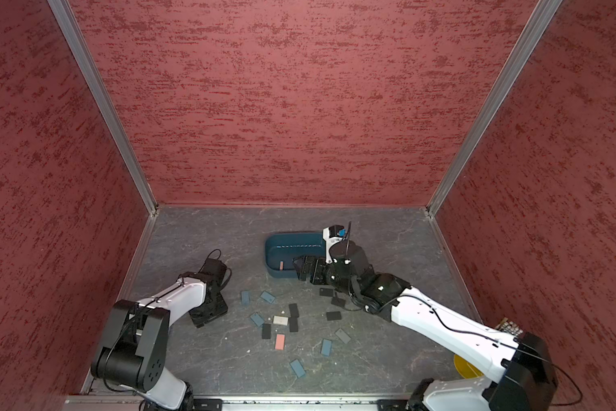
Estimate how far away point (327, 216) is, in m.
1.212
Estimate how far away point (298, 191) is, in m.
1.200
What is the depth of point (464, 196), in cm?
107.1
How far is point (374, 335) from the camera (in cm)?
89.6
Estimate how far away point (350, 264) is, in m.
0.579
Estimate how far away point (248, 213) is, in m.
1.217
